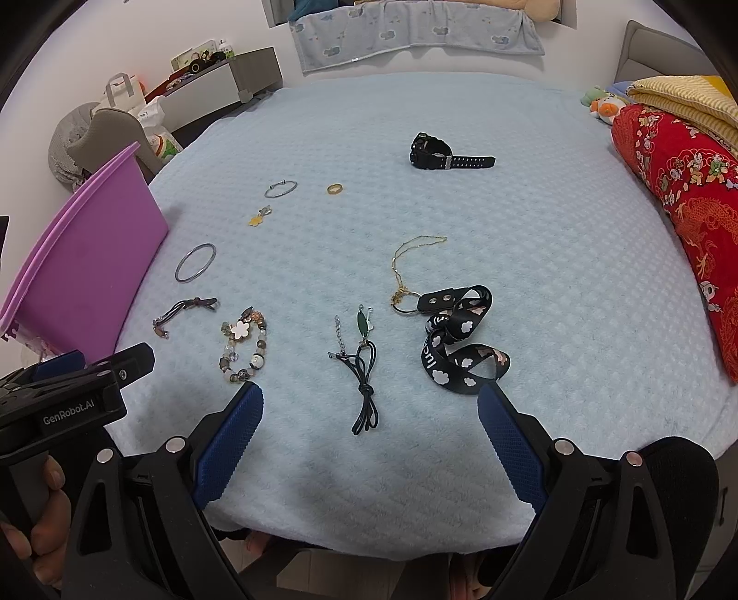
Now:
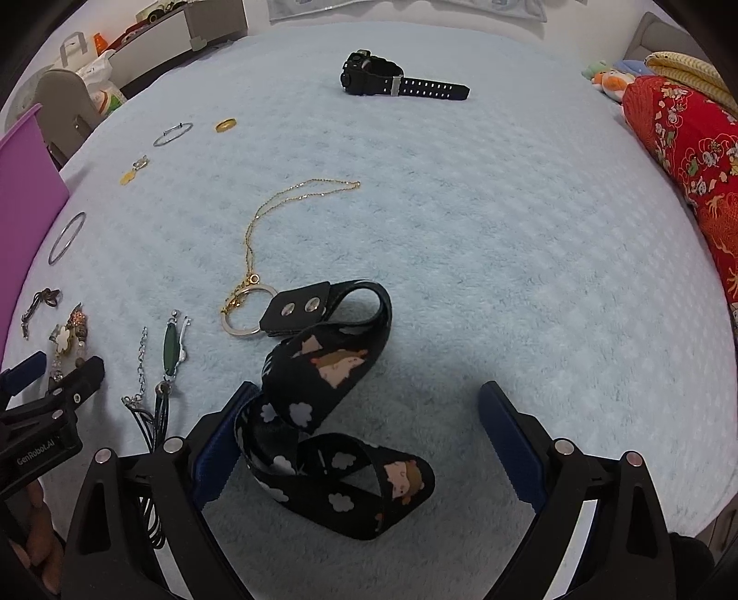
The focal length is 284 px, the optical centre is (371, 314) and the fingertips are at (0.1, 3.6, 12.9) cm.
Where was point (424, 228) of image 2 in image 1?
[483, 261]
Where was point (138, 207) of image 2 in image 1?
[287, 245]
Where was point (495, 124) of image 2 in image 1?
[514, 188]
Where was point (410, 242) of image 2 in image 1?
[478, 269]
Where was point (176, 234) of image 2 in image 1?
[338, 265]
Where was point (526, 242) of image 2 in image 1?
[535, 264]
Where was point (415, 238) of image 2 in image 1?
[480, 267]
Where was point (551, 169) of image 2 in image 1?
[550, 217]
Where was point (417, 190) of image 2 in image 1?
[477, 241]
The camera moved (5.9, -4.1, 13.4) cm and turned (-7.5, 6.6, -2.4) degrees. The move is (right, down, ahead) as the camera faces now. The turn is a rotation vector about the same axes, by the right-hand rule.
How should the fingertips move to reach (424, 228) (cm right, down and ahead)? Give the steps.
In image 1: (483, 261)
Lens distortion: too large to triangulate
Estimated depth ≈ 14.0 cm
Right of the camera ≈ 2.7 cm
Down from the camera ≈ -4.5 cm
Offset = (right, down, depth) − fingertips = (2.7, -4.5, 14.0) − (0.1, 3.6, 12.9) = (2.6, -8.1, 1.1) cm
Would the fingertips close on that exact spot? no
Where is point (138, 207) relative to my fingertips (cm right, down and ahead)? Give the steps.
In image 1: (287, 245)
Lens distortion: too large to triangulate
Estimated depth ≈ 16.0 cm
Right of the camera ≈ -19.0 cm
Down from the camera ≈ -8.7 cm
Offset = (right, down, depth) − fingertips = (-19.0, -8.7, 16.0) − (0.1, 3.6, 12.9) = (-19.1, -12.3, 3.1) cm
Would the fingertips close on that exact spot? no
